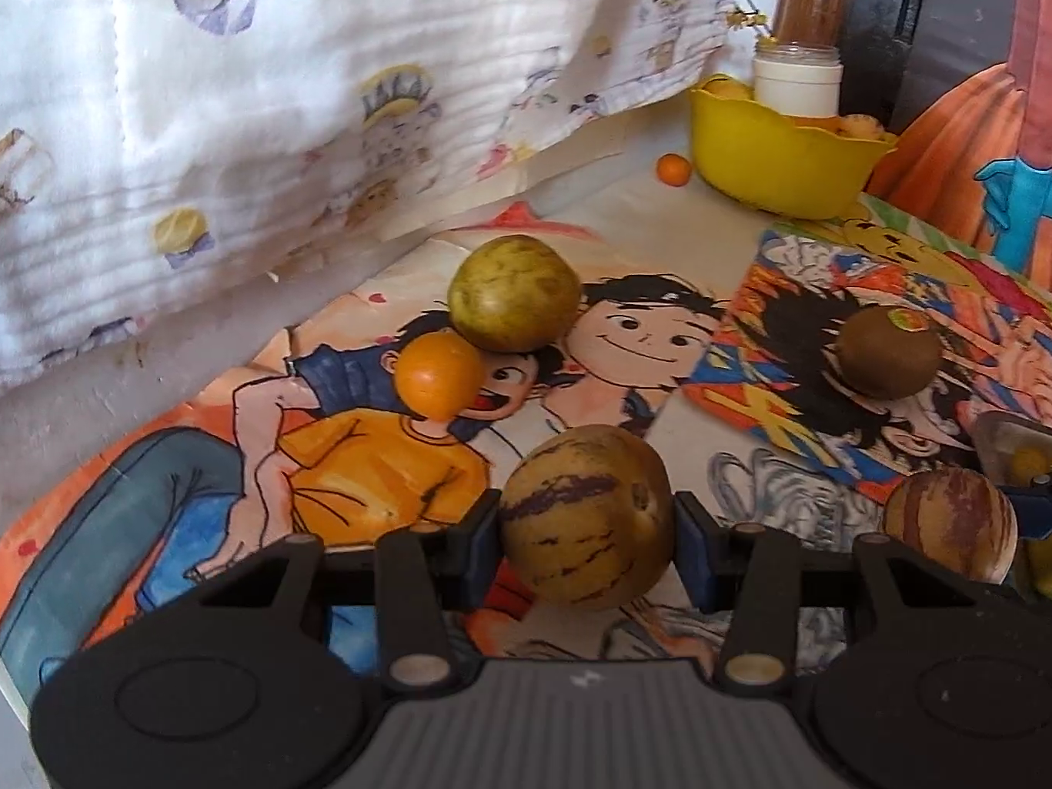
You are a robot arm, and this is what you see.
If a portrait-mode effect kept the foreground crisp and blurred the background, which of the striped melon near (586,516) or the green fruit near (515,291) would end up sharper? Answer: the striped melon
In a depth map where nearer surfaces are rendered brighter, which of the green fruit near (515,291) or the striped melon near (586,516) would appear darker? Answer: the green fruit
